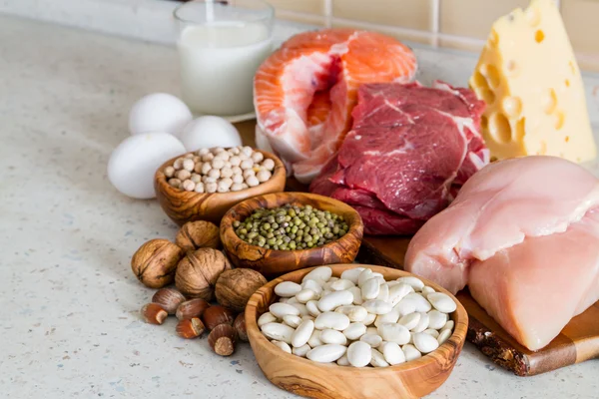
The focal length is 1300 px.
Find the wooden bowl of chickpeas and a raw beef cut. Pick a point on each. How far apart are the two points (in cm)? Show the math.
Wooden bowl of chickpeas: at (215, 182), depth ≈ 90.1 cm
Raw beef cut: at (406, 154), depth ≈ 90.7 cm
Difference in the image plane ≈ 13.5 cm
Depth difference = 90.7 - 90.1 = 0.6 cm
Distance = sqrt(difference in the image plane^2 + depth difference^2) = sqrt(13.5^2 + 0.6^2) = 13.5 cm
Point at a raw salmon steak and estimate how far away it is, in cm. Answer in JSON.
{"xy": [321, 91], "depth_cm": 103.9}
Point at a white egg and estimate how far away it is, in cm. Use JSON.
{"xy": [141, 163], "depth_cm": 95.5}
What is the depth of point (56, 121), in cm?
113.9
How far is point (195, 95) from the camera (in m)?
1.089
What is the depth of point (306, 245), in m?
0.836
